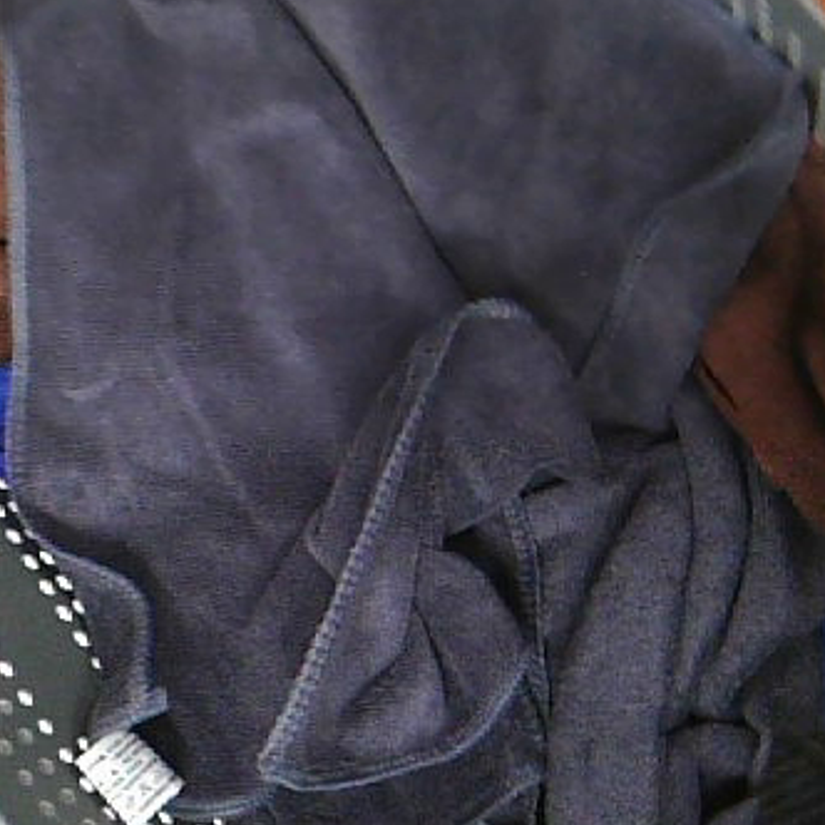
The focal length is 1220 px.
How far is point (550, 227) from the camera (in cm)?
35.8
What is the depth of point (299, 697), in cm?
30.5
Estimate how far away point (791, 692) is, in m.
0.315
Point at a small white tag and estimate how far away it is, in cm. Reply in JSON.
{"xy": [135, 781], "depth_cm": 34.1}
